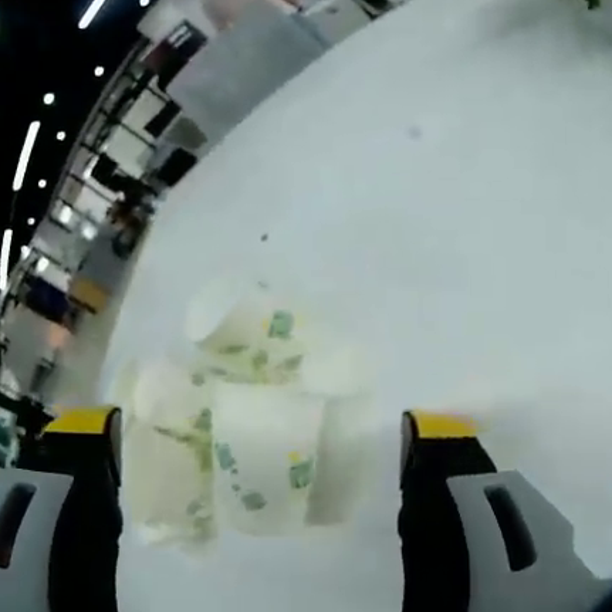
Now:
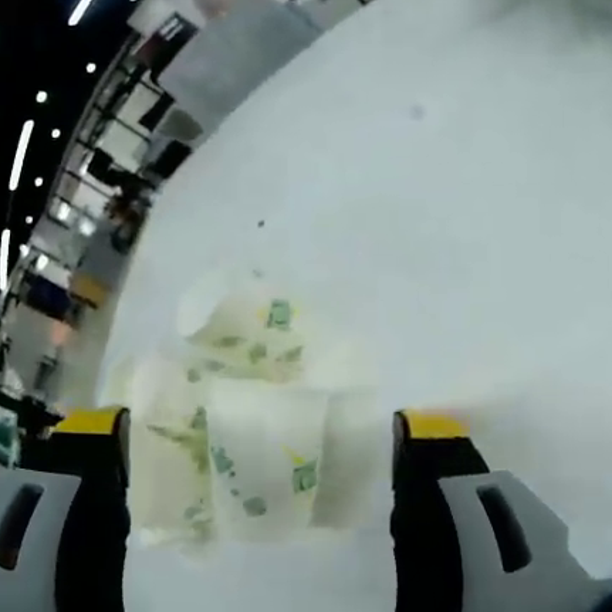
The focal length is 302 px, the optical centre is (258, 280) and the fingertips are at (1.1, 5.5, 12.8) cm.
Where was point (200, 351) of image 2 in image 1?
[206, 357]
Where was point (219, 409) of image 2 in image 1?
[225, 410]
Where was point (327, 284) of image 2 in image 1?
[327, 296]
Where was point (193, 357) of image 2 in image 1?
[199, 362]
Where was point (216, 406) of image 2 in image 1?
[222, 408]
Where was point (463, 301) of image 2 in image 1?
[458, 314]
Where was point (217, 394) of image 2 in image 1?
[223, 396]
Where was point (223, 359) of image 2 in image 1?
[225, 366]
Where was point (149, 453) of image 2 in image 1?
[154, 453]
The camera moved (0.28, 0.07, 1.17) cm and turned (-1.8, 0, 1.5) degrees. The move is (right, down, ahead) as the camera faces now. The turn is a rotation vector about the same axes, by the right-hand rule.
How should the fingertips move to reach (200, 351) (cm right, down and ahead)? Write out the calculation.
Match in image 1: (206, 357)
Lens distortion: small
Without the rotation = (206, 357) rotated by (1.8, 0, -1.5) degrees = (208, 348)
Disparity in x = 208 - 200 = 8 px, too small to triangulate
Estimated depth ~ 16.6 cm
Right of the camera = (x - centre x) * depth / focal length = (200 - 258) * 16.6 / 302 = -3.2 cm
Down from the camera = (y - centre y) * depth / focal length = (351 - 280) * 16.6 / 302 = 3.9 cm
From the fingertips = (right, down, depth) - fingertips = (-3.2, 3.9, 16.6) - (1.1, 5.5, 12.8) = (-4.3, -1.6, 3.8) cm
Between the fingers? no
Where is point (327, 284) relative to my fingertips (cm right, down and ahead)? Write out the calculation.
Match in image 1: (327, 296)
Lens distortion: small
Without the rotation = (327, 296) rotated by (1.8, 0, -1.5) degrees = (327, 285)
Disparity in y = 285 - 284 = 1 px, too small to triangulate
Estimated depth ~ 21.7 cm
Right of the camera = (x - centre x) * depth / focal length = (327 - 258) * 21.7 / 302 = 5.0 cm
Down from the camera = (y - centre y) * depth / focal length = (284 - 280) * 21.7 / 302 = 0.3 cm
From the fingertips = (right, down, depth) - fingertips = (5.0, 0.3, 21.7) - (1.1, 5.5, 12.8) = (3.9, -5.2, 8.9) cm
Between the fingers? no
